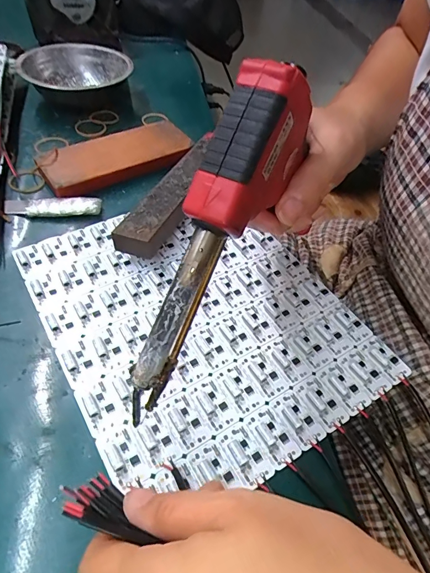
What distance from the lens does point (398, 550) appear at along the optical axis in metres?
0.266

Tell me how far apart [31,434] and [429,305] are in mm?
260

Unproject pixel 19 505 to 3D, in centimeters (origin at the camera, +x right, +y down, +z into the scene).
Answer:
(-10.1, 11.3, 19.6)

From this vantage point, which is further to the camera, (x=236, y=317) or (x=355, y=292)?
(x=355, y=292)

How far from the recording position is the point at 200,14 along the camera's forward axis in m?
0.627

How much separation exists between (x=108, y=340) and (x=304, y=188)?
162 mm

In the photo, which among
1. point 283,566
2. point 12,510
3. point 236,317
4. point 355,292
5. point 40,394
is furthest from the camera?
point 355,292

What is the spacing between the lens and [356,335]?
0.275 meters

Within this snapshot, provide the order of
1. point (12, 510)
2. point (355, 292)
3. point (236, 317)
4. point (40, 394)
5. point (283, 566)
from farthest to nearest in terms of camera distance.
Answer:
1. point (355, 292)
2. point (236, 317)
3. point (40, 394)
4. point (12, 510)
5. point (283, 566)

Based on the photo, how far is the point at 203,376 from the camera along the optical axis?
0.818ft

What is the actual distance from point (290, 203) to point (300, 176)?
0.016m

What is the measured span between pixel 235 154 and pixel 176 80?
41.9cm

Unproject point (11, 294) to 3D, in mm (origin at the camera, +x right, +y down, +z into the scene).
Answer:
(-151, 6, 285)

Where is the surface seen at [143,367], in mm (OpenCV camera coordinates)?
(-35, 40, 188)

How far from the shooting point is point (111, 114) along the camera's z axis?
17.58 inches

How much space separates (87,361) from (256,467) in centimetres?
12.5

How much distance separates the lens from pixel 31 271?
0.976ft

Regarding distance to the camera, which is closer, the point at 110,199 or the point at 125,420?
the point at 125,420

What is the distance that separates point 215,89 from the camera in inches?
25.84

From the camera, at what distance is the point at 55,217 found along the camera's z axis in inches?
13.18

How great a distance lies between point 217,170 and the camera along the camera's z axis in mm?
178

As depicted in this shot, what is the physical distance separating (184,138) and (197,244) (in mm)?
264

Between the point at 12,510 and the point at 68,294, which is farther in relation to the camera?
the point at 68,294
